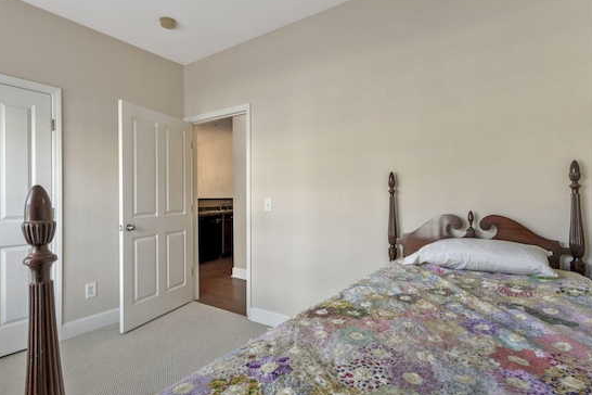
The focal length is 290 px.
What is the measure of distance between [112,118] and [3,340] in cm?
199

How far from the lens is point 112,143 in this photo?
112 inches

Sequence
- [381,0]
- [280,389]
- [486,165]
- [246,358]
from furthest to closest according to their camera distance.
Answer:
[381,0] > [486,165] > [246,358] > [280,389]

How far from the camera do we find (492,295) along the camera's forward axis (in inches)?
46.9

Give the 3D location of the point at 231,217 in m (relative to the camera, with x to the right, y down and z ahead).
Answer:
(-1.28, 0.41, 5.75)

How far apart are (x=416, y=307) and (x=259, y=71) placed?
249 centimetres

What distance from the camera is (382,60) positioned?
215cm

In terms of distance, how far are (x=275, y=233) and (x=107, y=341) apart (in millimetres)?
1648

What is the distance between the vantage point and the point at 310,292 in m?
2.47

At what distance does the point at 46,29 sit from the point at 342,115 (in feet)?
8.28

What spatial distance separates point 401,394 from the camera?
59 cm

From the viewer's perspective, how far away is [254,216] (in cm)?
285

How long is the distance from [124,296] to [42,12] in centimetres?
242

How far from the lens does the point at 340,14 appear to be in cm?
235

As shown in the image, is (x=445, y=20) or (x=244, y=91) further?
(x=244, y=91)

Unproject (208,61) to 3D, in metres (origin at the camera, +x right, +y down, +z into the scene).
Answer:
(-0.94, -1.46, 3.19)

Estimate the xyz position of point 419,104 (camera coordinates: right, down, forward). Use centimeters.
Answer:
(85, -63, 199)

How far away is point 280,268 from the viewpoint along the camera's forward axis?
2.67 meters

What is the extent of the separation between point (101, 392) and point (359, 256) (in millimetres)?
1889

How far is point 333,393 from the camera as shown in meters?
0.60

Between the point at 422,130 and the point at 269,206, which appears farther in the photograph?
the point at 269,206

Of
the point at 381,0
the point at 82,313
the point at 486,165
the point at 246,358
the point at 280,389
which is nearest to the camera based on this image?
the point at 280,389
